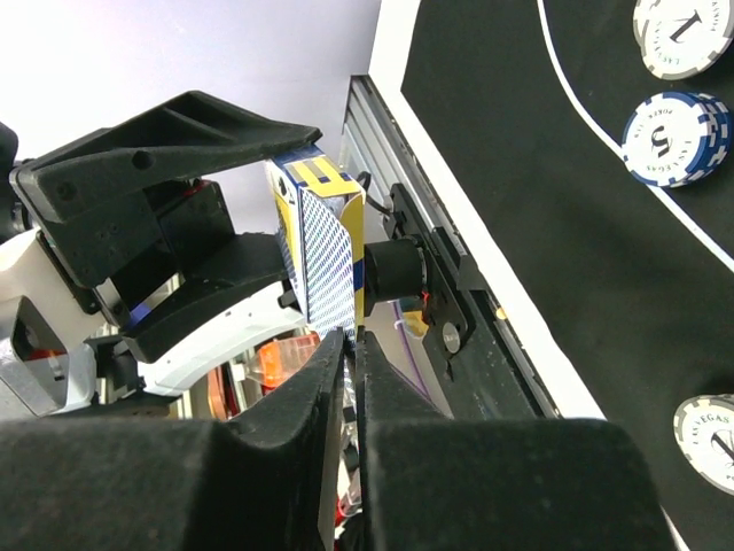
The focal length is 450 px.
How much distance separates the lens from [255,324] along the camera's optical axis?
434mm

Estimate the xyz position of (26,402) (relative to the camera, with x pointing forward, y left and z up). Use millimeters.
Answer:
(182, 140, -51)

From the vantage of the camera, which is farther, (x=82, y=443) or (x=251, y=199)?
(x=251, y=199)

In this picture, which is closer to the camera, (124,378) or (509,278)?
(509,278)

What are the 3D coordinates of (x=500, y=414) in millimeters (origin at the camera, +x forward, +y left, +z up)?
(394, -115, -120)

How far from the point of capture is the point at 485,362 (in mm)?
404

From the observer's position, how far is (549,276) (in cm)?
30.8

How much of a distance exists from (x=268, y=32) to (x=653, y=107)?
0.463 m

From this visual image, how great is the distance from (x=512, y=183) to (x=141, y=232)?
0.248 metres

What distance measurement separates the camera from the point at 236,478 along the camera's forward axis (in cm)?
4.4

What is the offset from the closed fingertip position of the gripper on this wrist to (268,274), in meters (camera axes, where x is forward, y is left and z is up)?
(0.111, 0.052, 0.021)

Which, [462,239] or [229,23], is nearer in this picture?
[462,239]

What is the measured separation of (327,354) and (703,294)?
193 mm

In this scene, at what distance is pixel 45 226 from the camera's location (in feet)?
0.626

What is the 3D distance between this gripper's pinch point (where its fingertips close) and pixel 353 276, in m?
0.020

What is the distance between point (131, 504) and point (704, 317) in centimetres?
25.2

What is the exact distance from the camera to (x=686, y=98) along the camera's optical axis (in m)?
0.186

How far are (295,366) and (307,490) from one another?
2.643 feet

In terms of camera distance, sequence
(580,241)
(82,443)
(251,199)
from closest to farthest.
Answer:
(82,443)
(580,241)
(251,199)

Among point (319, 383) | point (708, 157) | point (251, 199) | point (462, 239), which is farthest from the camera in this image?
point (251, 199)

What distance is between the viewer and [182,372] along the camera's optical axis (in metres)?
0.463

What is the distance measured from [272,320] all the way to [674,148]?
0.343 metres

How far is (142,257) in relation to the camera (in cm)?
24.3

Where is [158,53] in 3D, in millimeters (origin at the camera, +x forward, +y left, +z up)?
(507, 241, 256)

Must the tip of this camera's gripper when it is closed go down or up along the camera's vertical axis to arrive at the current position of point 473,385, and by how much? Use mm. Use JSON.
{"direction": "down", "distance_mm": 82}

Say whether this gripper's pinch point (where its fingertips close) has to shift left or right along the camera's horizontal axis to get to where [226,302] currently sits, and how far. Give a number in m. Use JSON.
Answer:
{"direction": "left", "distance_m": 0.077}

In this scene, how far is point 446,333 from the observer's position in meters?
0.441
